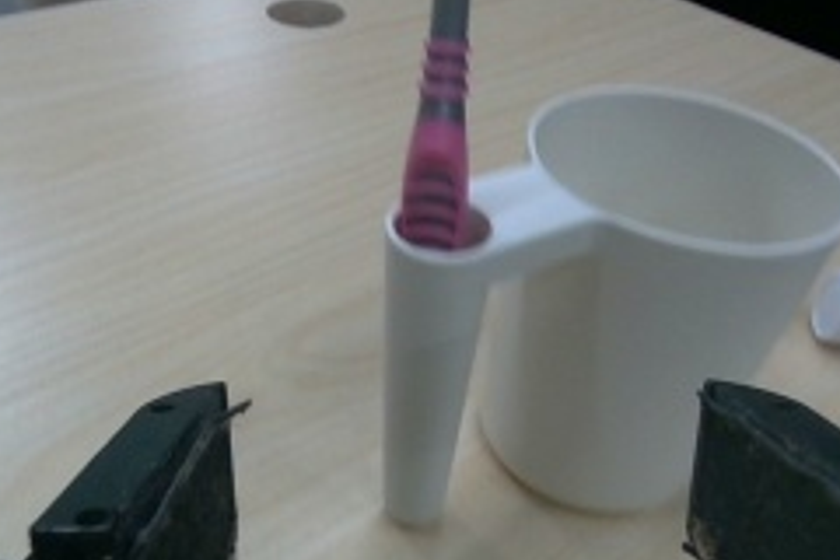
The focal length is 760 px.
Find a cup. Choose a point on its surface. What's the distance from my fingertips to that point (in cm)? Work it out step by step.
Where the fingertips would meet: pixel (471, 428), depth ≈ 11.4 cm
Cup: pixel (687, 187), depth ≈ 21.6 cm
Ahead = object depth - fingertip depth = 21.6 - 11.4 = 10.2 cm
Right of the fingertips ≈ 7.0 cm
Down from the fingertips ≈ -6.2 cm
Total distance = sqrt(ahead^2 + right^2 + down^2) = sqrt(10.2^2 + 7.0^2 + (-6.2)^2) = 13.8 cm
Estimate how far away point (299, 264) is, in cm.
29.6
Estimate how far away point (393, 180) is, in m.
0.346
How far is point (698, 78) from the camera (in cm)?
45.8
